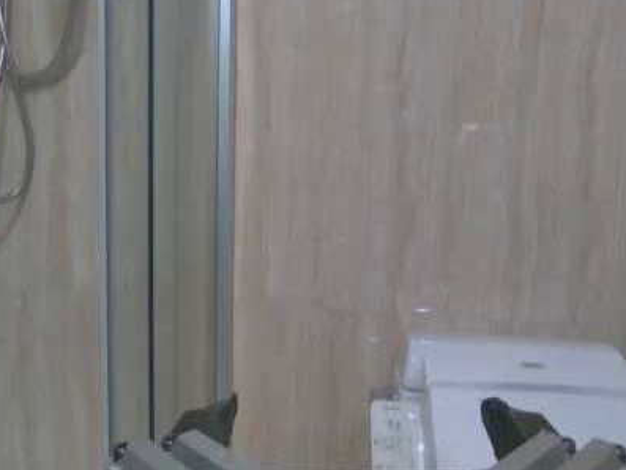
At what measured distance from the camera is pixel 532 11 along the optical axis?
104.3 cm

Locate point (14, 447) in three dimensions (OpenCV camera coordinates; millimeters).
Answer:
(-669, 360, 1179)

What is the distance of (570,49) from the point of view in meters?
1.041

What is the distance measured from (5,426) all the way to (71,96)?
57.4cm

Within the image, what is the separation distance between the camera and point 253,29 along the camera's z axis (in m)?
1.106

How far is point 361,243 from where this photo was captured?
1.115 metres

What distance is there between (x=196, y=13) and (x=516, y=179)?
2.285 ft

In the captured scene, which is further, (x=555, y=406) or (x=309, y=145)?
(x=309, y=145)

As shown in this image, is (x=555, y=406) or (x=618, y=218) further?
(x=618, y=218)

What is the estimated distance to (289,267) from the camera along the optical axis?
1.132m

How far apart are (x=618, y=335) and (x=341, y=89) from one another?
2.413 ft

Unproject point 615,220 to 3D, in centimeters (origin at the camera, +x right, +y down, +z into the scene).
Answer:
(65.9, -2.4, 106.8)

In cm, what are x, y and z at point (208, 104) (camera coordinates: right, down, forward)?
(-21.0, -19.8, 106.9)

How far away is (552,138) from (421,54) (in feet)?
1.014

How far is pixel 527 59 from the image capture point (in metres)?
1.049

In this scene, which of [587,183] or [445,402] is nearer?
[445,402]

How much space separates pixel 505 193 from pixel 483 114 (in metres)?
0.136

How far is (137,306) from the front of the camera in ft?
2.514

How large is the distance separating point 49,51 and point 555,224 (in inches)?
44.17

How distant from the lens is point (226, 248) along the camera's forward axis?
1119 millimetres

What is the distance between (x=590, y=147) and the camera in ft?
3.466
